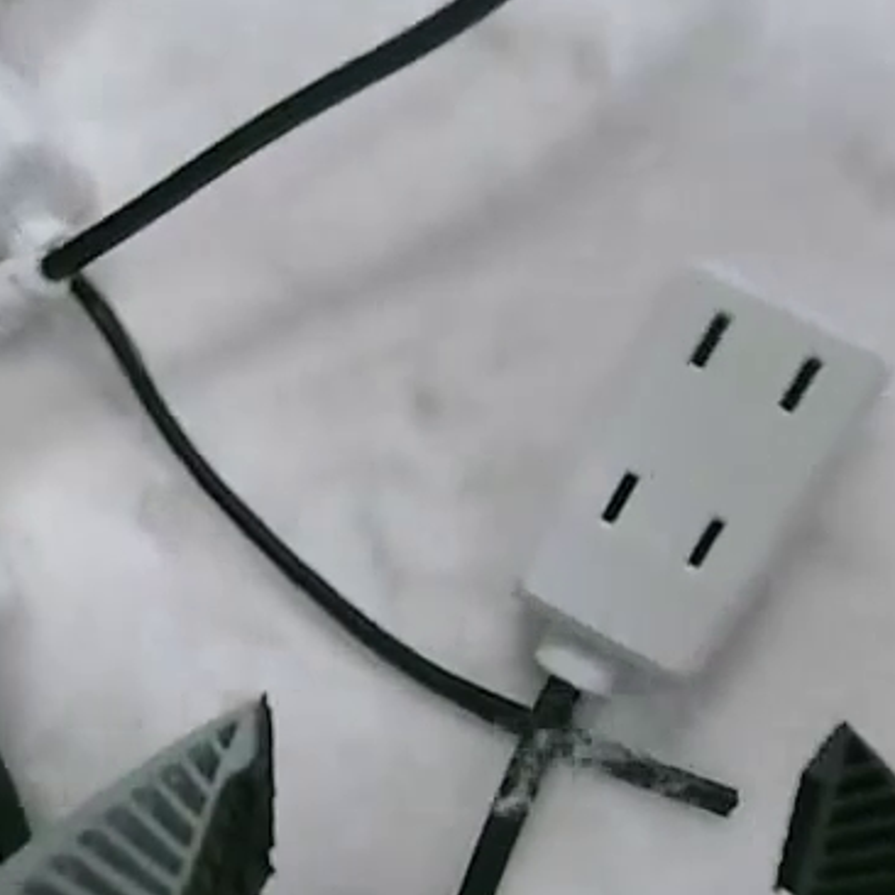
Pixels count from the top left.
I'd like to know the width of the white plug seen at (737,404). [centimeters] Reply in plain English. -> The span of the white plug seen at (737,404) from edge to edge is 2.5 centimeters.
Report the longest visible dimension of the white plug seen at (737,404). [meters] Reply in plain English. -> The overall length of the white plug seen at (737,404) works out to 0.055 meters.
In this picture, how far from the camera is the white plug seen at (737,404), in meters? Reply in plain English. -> The z-distance from the camera to the white plug seen at (737,404) is 0.136 meters.
